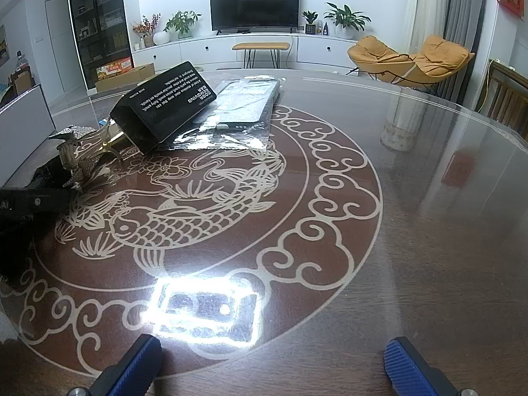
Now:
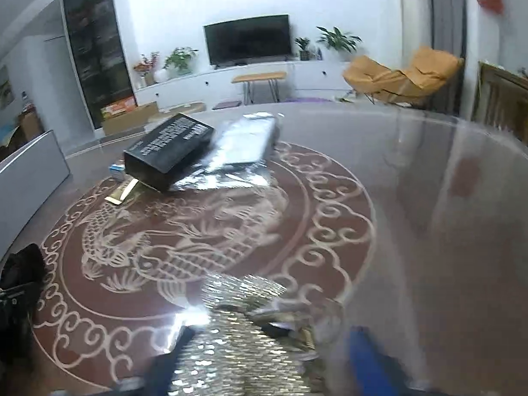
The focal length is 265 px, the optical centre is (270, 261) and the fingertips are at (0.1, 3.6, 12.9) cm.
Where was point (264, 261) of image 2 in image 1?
[256, 230]
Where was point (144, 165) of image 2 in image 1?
[132, 119]
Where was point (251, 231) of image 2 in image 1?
[243, 196]
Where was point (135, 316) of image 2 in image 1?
[106, 288]
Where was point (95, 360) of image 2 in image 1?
[61, 337]
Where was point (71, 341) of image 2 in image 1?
[37, 314]
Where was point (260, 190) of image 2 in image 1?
[257, 153]
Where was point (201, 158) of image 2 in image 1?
[194, 116]
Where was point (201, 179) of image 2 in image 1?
[193, 139]
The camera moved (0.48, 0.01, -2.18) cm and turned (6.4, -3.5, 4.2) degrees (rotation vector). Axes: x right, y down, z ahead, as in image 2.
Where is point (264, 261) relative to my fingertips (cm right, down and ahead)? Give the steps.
In image 1: (256, 230)
Lens distortion: small
Corrected for the turn = (256, 230) rotated by (-6.4, 3.5, -4.2) degrees = (271, 260)
Disparity in x = 271 − 264 = 7 px, too small to triangulate
Estimated depth ≈ 17.3 cm
Right of the camera = (x − centre x) × depth / focal length = (264 − 270) × 17.3 / 265 = -0.4 cm
Down from the camera = (y − centre y) × depth / focal length = (261 − 261) × 17.3 / 265 = 0.0 cm
Offset = (right, down, depth) − fingertips = (-0.4, 0.0, 17.3) − (0.1, 3.6, 12.9) = (-0.5, -3.6, 4.4) cm
Between the fingers? no
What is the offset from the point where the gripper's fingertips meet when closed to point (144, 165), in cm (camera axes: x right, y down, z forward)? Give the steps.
In image 1: (132, 119)
Lens distortion: too large to triangulate
Estimated depth ≈ 22.3 cm
Right of the camera ≈ -12.2 cm
Down from the camera ≈ -9.3 cm
Offset = (right, down, depth) − fingertips = (-12.2, -9.3, 22.3) − (0.1, 3.6, 12.9) = (-12.3, -12.9, 9.4) cm
Between the fingers? no
